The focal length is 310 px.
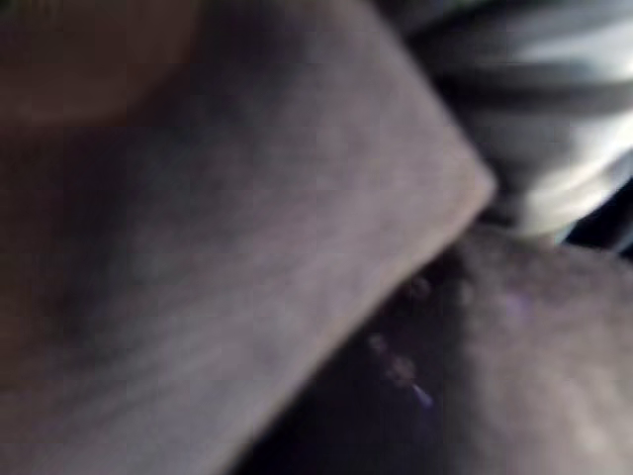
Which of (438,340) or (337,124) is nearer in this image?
(438,340)

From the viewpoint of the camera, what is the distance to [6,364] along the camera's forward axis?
67 millimetres

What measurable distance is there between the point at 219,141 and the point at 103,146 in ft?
0.077

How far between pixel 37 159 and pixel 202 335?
0.049 meters

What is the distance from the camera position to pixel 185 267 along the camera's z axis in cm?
6.0

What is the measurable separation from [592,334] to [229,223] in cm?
7.0

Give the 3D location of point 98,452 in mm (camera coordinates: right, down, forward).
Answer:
(-48, 42, 65)

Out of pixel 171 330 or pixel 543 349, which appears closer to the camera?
pixel 543 349

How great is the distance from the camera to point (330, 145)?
0.066 m

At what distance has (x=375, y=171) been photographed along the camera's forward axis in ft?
0.219

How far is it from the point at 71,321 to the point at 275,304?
0.054 m

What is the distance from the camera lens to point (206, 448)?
43mm

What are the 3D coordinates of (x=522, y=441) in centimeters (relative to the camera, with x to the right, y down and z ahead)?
(2.9, 2.7, 4.5)

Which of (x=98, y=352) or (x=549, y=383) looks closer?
(x=549, y=383)

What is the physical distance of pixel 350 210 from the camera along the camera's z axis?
0.210ft

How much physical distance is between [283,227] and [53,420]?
6.7cm

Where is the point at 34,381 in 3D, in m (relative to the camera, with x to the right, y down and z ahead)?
(-0.065, 0.028, 0.069)

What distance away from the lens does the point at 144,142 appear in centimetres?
6.6

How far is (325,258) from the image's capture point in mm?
61

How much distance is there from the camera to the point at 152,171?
6.4 centimetres
